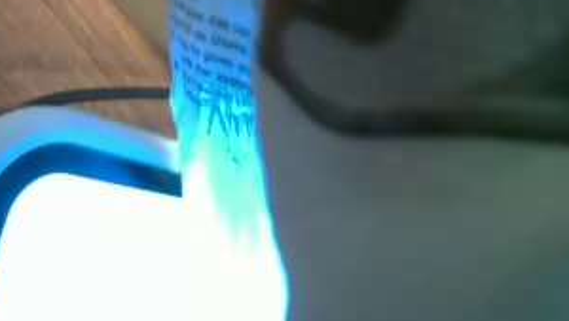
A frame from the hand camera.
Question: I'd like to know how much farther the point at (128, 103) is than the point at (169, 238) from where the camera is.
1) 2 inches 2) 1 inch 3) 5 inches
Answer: 3) 5 inches

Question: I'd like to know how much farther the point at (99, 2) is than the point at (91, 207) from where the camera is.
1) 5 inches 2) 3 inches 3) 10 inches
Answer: 1) 5 inches

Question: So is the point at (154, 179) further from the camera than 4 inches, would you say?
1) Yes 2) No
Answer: 1) Yes

